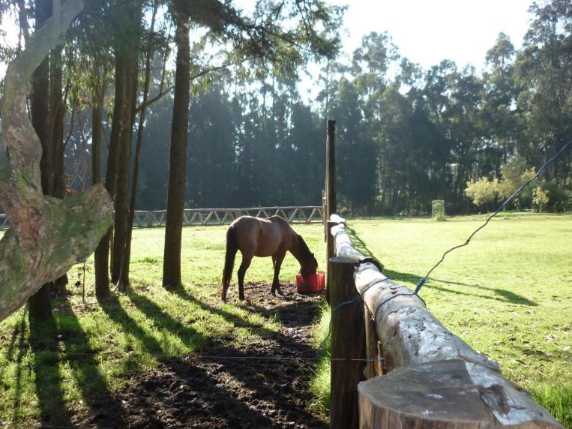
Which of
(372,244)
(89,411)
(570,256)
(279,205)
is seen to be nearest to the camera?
(89,411)

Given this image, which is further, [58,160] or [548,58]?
[548,58]

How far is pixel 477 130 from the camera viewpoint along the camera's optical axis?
145 feet

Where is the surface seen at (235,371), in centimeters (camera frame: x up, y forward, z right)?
(-146, 455, -48)

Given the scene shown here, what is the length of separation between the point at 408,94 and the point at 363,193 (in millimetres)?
10029

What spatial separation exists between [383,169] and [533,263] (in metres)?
36.4

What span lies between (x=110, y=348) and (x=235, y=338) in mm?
1366

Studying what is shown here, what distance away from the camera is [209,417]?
3.59 meters

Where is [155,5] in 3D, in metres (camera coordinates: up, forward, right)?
(2.49, 5.78, -1.56)

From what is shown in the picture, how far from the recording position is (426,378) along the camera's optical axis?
1087 mm

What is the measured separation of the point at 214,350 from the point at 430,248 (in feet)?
29.8

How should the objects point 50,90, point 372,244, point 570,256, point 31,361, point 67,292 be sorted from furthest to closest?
point 372,244 → point 570,256 → point 67,292 → point 50,90 → point 31,361

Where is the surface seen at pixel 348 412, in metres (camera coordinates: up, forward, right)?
(-1.10, 2.76, 0.34)

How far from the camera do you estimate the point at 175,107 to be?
8.06 meters

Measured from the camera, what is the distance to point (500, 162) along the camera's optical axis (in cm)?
4584

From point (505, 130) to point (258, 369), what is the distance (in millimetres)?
44177

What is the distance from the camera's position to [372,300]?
221 cm

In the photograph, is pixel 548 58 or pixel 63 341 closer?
pixel 63 341

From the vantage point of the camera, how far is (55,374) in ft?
14.0

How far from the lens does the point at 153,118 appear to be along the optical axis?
37.9 m

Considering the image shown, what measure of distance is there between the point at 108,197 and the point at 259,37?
4824mm

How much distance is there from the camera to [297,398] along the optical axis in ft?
13.1
